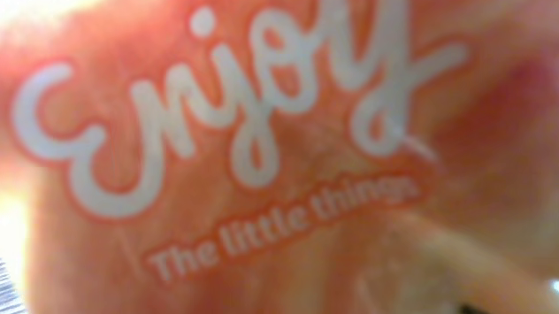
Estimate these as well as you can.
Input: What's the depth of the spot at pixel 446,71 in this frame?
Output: Approximately 0.165 m.
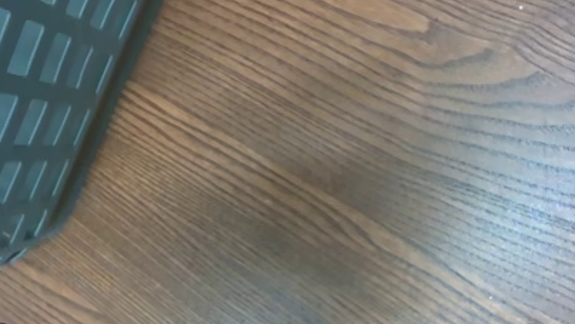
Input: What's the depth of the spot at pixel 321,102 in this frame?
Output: Approximately 0.303 m.
